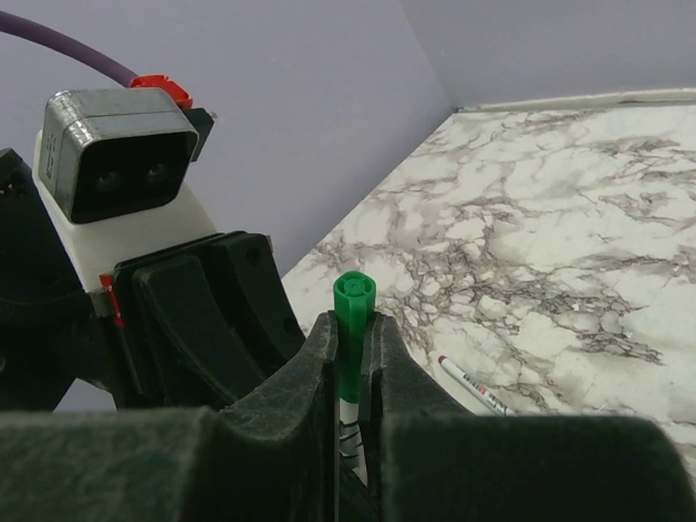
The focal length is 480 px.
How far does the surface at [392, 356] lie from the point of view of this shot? around 104mm
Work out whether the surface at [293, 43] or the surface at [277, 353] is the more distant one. the surface at [293, 43]
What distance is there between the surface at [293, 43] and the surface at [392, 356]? around 744mm
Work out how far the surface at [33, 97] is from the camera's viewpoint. around 612mm
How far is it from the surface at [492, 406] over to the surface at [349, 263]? around 344mm
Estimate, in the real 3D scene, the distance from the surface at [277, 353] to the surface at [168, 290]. around 46mm
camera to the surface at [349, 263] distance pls around 691mm
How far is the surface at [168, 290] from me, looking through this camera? around 169mm
